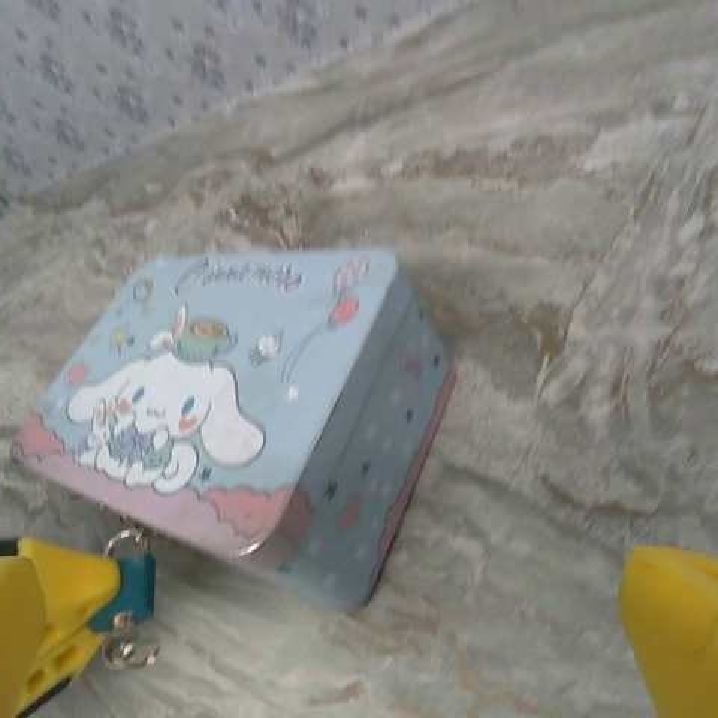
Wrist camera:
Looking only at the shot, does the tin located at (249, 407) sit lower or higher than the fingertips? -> higher
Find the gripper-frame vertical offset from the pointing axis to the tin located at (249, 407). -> down 0.039 meters
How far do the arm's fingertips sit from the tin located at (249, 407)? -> 0.128 meters
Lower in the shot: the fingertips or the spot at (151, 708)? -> the spot at (151, 708)
